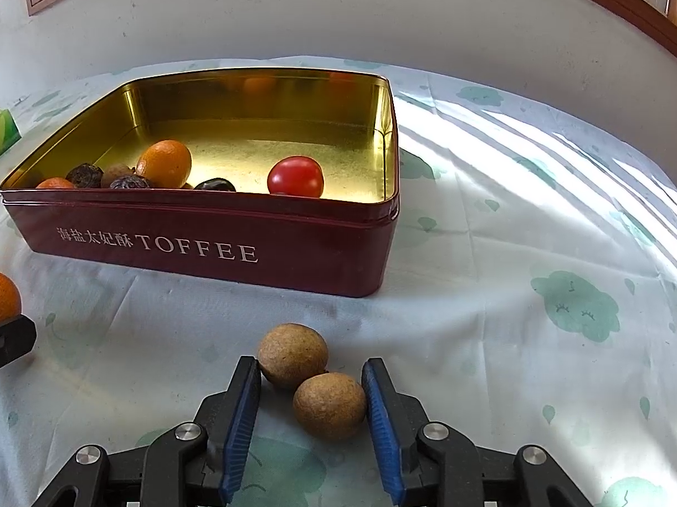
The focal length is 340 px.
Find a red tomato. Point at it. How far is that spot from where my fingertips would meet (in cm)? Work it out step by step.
Where the fingertips would meet: at (313, 373), depth ~ 12.9 cm
Red tomato: at (295, 175), depth ~ 17.4 cm
Forward = object depth - fingertip depth = 17.4 - 12.9 = 4.5 cm
Right of the fingertips ~ -0.9 cm
Down from the fingertips ~ -9.2 cm
Total distance = sqrt(forward**2 + right**2 + down**2) = sqrt(4.5**2 + (-0.9)**2 + (-9.2)**2) = 10.3 cm
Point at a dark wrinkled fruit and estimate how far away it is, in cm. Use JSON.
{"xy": [85, 175], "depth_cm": 18.6}
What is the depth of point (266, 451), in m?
0.109
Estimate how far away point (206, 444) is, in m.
0.074
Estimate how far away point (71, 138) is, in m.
0.198
